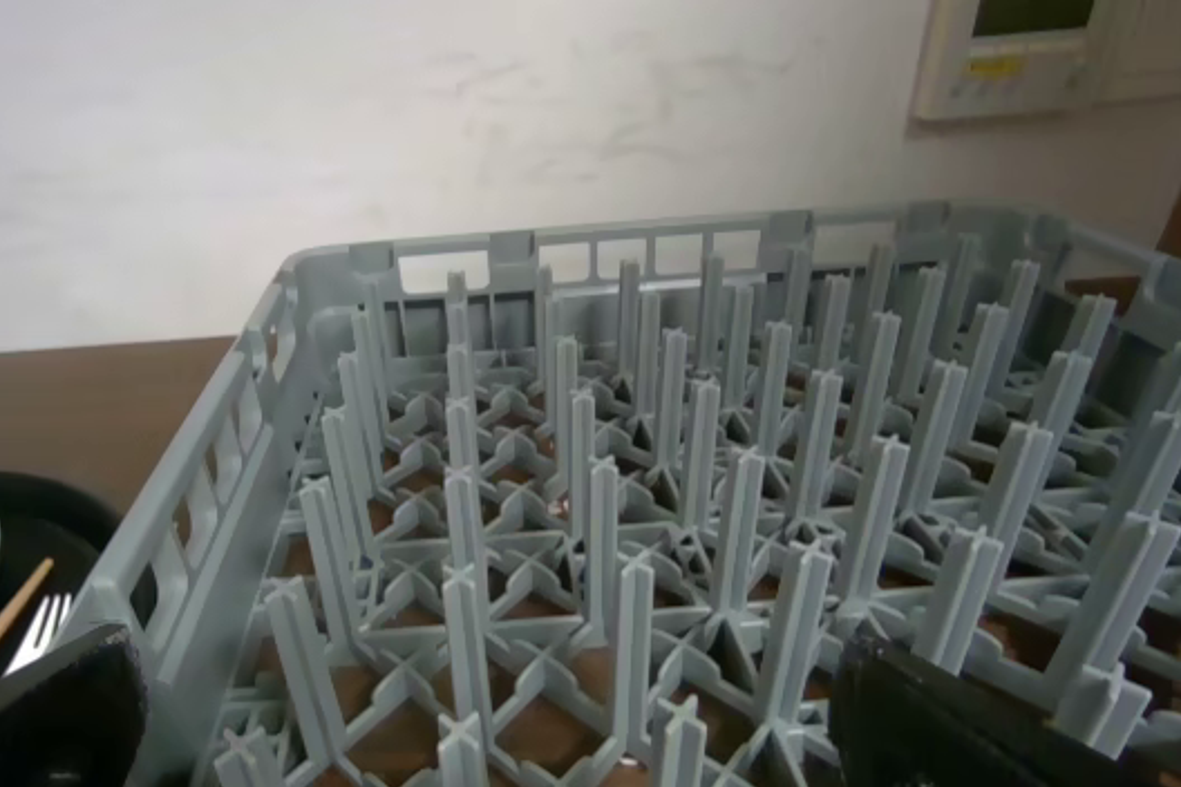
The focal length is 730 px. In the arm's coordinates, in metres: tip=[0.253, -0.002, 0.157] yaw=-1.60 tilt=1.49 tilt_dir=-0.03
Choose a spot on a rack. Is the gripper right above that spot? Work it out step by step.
Rack: pixel (672, 515)
Going straight down, the gripper lands: below the picture
Error right in the picture ≈ 0.081 m
Error up in the picture ≈ 0.222 m
Picture right, in the arm's axes = (cos(yaw), sin(yaw)) = (cos(-1.60), sin(-1.60)) = (-0.029, -1.000)
Picture up, in the arm's axes = (-sin(yaw), cos(yaw)) = (1.000, -0.029)
Move = error right × picture right + error up × picture up = 0.081 × (-0.029, -1.000) + 0.222 × (1.000, -0.029) = (0.220, -0.087) m
New position = tip + move = (0.253, -0.002) + (0.220, -0.087) = (0.473, -0.089) m
Length of the move = √(0.220² + (-0.087)²) = 0.237 m
Lined up (within 0.02 m)? 0.237 ≥ 0.02, so no
